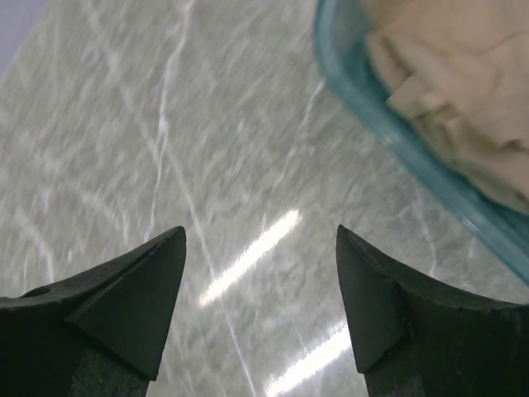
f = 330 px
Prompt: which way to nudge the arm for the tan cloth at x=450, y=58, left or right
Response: Right.

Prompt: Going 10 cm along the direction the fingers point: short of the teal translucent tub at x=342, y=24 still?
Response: Yes.

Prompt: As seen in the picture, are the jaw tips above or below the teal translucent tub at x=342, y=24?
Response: Below.

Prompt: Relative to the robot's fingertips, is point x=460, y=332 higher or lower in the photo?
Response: Lower.

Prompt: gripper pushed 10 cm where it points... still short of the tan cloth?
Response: Yes.

